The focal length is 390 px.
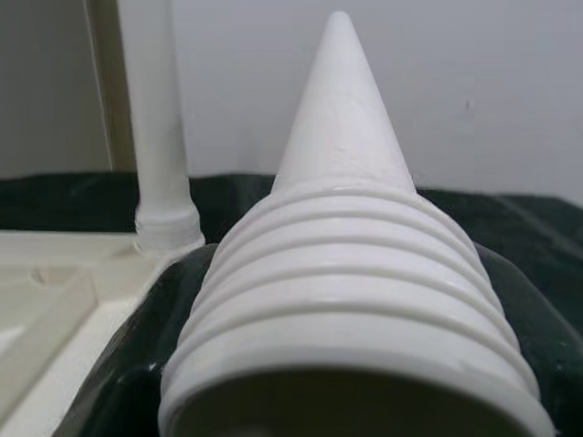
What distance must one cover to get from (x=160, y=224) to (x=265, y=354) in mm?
268

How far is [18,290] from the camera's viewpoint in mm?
268

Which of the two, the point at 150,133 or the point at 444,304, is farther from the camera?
the point at 150,133

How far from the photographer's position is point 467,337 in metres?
0.056

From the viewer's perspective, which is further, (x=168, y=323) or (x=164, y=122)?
(x=164, y=122)

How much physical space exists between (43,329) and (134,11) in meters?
0.210

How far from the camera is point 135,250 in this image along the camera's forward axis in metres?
0.284

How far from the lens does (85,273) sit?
0.266 meters

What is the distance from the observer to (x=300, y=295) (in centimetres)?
5.5

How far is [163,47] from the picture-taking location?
0.879 ft

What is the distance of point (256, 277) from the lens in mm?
61

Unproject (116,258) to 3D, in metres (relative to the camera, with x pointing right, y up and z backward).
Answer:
(-0.126, -0.029, -0.273)

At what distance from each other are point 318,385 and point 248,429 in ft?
0.048

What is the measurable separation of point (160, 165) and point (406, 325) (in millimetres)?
271

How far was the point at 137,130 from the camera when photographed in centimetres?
28.3

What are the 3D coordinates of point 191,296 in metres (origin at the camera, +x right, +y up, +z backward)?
(-0.018, -0.014, -0.068)

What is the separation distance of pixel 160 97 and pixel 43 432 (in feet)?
0.701

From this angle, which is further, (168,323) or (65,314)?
(65,314)

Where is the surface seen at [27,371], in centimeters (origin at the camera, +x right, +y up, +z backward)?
(-14.3, -8.3, -20.5)

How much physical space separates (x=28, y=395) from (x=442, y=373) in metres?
0.228

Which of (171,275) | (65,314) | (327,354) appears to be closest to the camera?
(327,354)

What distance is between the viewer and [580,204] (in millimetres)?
523

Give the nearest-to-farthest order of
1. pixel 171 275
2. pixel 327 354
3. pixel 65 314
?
pixel 327 354, pixel 171 275, pixel 65 314
